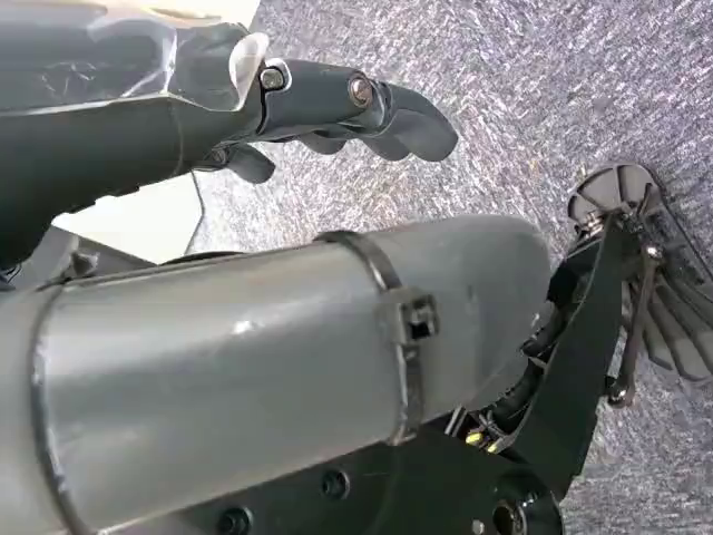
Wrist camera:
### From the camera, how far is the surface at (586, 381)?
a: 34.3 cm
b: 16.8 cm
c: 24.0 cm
a: 34.3 cm

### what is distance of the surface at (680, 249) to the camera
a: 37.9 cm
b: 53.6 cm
b: 53.6 cm

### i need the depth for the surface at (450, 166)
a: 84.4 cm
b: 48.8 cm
a: 84.4 cm

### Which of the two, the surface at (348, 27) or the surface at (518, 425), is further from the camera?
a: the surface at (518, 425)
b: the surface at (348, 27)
b: the surface at (348, 27)

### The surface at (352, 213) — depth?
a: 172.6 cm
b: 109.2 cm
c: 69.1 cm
b: 109.2 cm

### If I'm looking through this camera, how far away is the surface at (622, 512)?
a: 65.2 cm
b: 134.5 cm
a: 65.2 cm

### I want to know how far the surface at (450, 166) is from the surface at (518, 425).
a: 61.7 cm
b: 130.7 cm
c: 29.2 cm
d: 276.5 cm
a: 61.7 cm

